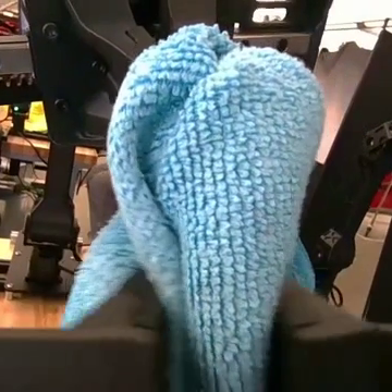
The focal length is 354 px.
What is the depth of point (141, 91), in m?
0.073
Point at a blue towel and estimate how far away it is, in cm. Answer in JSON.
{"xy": [213, 207], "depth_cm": 7.1}
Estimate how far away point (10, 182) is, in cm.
260.6
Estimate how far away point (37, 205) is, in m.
0.576
